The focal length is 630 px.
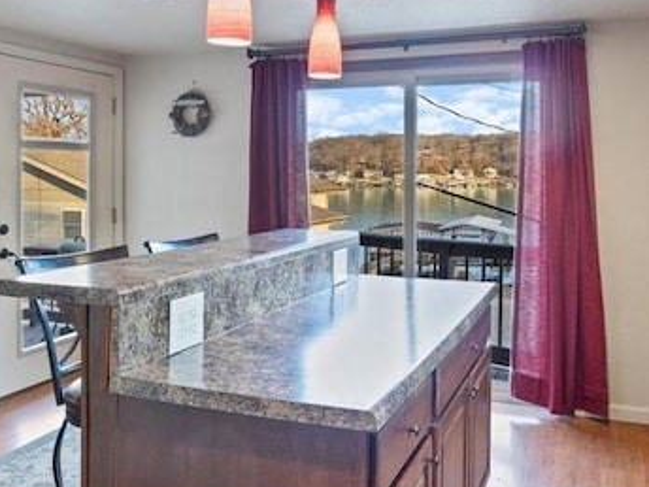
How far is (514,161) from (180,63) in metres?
2.46

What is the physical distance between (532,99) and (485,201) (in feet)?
2.37

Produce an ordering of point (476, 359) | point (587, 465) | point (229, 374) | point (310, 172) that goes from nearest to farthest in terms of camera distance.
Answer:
point (229, 374) < point (476, 359) < point (587, 465) < point (310, 172)

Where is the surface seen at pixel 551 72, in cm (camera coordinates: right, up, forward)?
(126, 95, 330)

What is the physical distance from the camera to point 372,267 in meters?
4.34

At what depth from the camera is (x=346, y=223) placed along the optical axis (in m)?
4.27

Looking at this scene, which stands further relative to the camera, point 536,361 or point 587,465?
point 536,361

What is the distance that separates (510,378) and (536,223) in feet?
3.09

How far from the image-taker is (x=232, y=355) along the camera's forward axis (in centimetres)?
162

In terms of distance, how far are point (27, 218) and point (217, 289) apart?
2.80m

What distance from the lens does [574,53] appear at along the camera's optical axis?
3.24 metres

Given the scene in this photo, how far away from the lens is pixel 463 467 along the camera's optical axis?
6.88 ft

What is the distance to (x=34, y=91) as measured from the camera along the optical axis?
4057mm

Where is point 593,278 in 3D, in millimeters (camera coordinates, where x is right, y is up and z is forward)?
(1472, -191, 3317)

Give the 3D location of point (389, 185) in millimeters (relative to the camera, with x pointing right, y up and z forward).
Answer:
(430, 379, 4034)

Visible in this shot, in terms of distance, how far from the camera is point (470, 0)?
9.50ft

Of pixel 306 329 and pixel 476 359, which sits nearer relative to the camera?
pixel 306 329

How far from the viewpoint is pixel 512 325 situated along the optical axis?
12.3ft

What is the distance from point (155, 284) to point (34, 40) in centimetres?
313

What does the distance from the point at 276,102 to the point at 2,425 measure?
2377 mm

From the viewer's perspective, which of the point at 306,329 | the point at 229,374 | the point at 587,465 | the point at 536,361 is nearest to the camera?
the point at 229,374

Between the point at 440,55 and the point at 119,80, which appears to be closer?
the point at 440,55

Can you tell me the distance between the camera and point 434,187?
12.8ft
